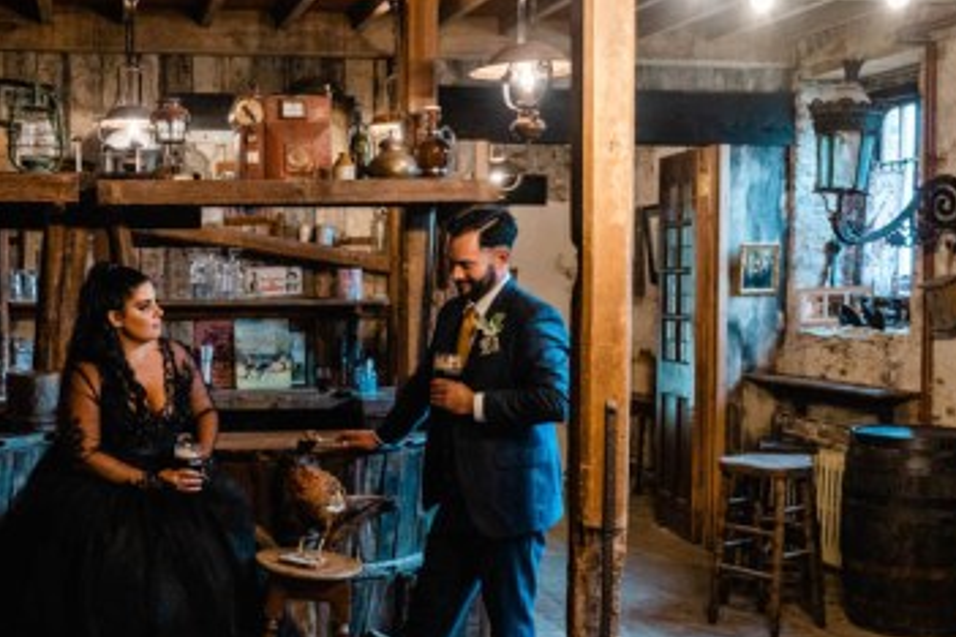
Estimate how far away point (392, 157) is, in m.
5.066
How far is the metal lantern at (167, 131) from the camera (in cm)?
532.4
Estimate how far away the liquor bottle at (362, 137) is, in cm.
534.8
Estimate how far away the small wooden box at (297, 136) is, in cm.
511.3
